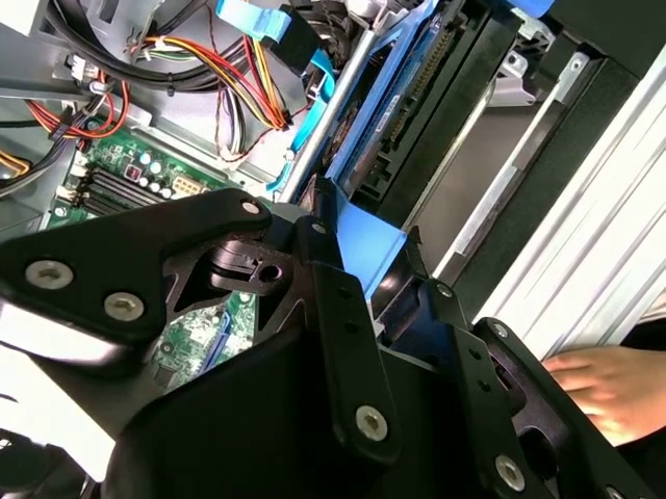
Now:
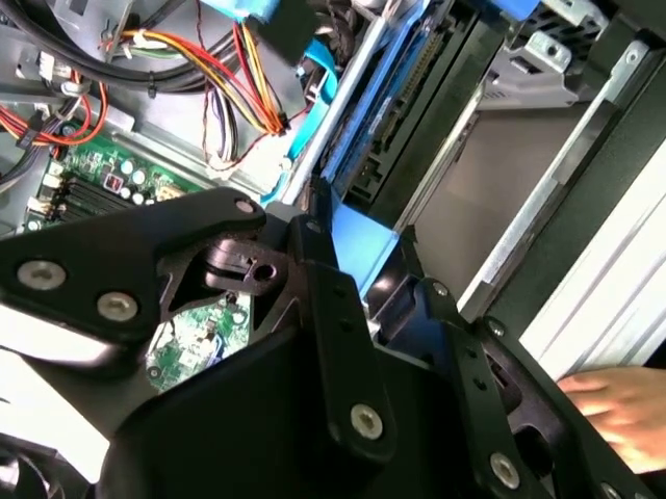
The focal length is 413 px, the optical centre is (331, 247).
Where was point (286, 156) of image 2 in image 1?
[289, 148]
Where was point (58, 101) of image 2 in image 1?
[86, 98]
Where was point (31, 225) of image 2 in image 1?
[58, 211]
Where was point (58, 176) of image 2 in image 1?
[83, 166]
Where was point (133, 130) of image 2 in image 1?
[150, 125]
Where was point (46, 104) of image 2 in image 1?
[73, 101]
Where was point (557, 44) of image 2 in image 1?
[516, 53]
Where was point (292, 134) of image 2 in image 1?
[295, 129]
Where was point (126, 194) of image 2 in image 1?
[144, 183]
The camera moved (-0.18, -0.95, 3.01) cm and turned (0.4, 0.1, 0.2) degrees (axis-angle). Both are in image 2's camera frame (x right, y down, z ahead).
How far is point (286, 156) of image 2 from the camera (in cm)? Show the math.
Match in image 1: (289, 148)
Lens distortion: small
Without the rotation = (289, 148) rotated by (-0.4, -0.1, -0.2) degrees = (288, 151)
Disparity in y = 151 - 156 = -5 px, too small to triangulate
Estimated depth ≈ 23.1 cm
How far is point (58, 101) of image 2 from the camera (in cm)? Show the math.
Match in image 1: (86, 98)
Lens distortion: small
Without the rotation = (86, 98) rotated by (-0.4, -0.1, -0.2) degrees = (85, 102)
Disparity in x = 85 - 58 = 27 px
Pixels from centre = 85 - 331 = -246 px
Depth = (focal length · move right - pixels from centre · move ahead) / disparity = (413 · (-0.18) - (-246) · 3.01) / 27 = (-74.34 - (-740.46)) / 27 = 666.12 / 27 = 24.7 cm
